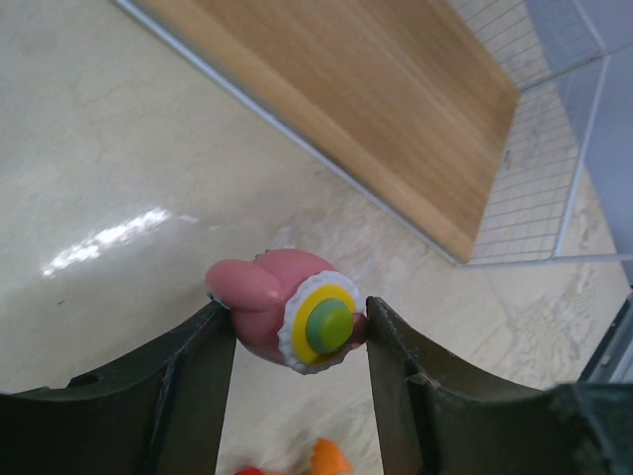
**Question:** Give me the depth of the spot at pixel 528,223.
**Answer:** roughly 11.0 inches

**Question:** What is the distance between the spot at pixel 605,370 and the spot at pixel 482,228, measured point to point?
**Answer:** roughly 10.7 inches

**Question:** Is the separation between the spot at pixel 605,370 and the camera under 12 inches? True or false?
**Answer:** false

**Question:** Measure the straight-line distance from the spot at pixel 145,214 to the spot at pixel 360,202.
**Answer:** roughly 5.5 inches

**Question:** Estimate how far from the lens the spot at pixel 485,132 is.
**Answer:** roughly 13.1 inches

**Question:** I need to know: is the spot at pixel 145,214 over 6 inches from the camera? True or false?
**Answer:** true

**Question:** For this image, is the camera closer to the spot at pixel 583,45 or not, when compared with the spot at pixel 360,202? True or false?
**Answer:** false

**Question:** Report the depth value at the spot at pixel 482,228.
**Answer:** roughly 12.3 inches

